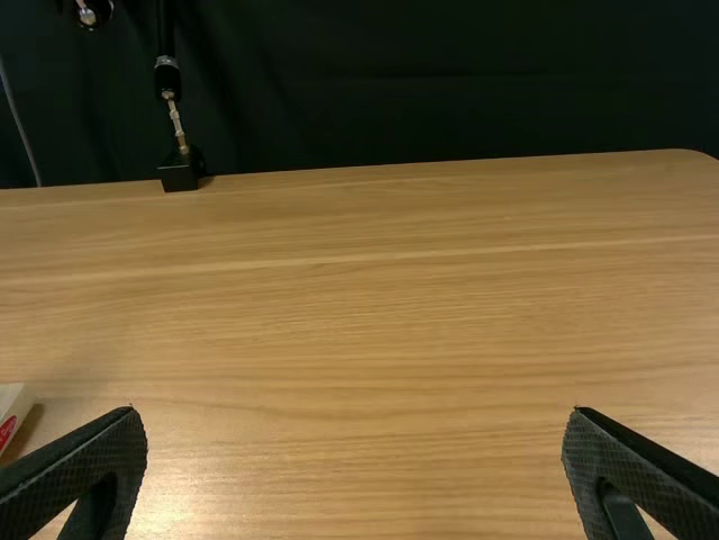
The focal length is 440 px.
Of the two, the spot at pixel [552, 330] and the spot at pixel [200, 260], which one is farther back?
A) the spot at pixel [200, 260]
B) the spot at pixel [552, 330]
A) the spot at pixel [200, 260]
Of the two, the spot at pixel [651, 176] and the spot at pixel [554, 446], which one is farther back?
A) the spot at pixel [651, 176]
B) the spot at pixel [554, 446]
A) the spot at pixel [651, 176]
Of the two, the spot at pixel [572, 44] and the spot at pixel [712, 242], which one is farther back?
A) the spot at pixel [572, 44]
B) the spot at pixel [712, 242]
A) the spot at pixel [572, 44]
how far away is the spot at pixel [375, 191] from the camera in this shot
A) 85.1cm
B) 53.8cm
B) 53.8cm
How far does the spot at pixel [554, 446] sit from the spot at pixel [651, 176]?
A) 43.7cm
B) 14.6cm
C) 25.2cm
A) 43.7cm
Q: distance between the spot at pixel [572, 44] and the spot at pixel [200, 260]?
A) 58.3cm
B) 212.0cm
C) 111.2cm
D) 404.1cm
A) 58.3cm
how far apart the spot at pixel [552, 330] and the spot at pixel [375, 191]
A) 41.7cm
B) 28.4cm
B) 28.4cm
